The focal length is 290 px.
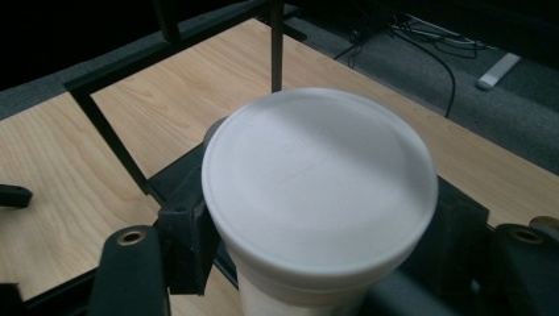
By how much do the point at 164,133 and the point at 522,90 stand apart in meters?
1.854

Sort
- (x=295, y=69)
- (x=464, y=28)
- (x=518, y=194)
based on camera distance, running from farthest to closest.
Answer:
(x=295, y=69), (x=518, y=194), (x=464, y=28)

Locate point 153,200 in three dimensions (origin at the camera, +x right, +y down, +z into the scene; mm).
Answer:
(-121, 41, 275)

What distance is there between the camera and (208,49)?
1.426 ft

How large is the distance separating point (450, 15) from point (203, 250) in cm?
19.7

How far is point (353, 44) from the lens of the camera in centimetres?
170.4

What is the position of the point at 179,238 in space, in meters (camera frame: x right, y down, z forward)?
(-0.024, 0.019, 0.069)

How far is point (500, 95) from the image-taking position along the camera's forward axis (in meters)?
1.461

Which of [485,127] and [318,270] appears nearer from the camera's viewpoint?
[318,270]

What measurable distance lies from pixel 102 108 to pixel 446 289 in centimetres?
39.3

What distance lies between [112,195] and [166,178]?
0.179ft

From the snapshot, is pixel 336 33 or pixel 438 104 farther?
pixel 336 33

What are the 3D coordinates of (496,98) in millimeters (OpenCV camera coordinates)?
(1101, -306, 1445)

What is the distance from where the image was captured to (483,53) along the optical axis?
5.613 feet

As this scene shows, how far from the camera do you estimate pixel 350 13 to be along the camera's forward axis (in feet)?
5.295

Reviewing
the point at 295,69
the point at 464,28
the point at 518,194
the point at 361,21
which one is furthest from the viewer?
the point at 361,21

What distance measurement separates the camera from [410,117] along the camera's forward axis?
36.2 cm

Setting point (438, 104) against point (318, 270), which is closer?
point (318, 270)

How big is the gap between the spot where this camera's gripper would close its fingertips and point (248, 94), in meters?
0.281

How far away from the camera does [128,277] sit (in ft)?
0.177

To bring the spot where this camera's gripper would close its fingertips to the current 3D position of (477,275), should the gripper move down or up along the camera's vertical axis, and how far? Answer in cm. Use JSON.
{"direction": "down", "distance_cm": 2.2}

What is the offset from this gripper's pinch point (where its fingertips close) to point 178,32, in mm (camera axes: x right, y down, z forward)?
(-82, -98, 95)

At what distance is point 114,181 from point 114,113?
10.2cm

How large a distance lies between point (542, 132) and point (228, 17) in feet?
5.359

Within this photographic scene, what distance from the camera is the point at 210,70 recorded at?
403 millimetres

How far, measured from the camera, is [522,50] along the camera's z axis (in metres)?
0.164

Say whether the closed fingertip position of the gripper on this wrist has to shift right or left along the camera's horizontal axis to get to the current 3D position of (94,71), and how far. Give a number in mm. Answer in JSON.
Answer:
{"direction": "left", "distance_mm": 131}
